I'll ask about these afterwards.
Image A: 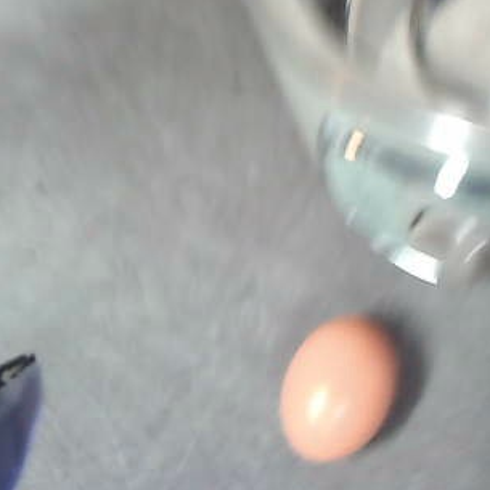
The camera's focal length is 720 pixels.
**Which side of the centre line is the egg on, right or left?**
right

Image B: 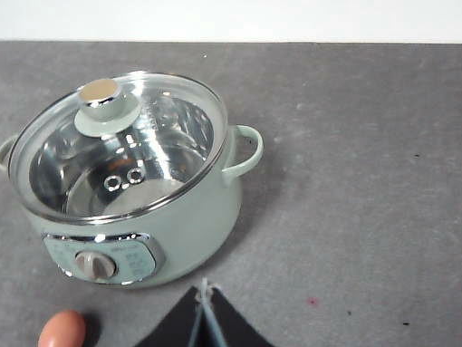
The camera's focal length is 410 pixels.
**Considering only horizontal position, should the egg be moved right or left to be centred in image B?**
right

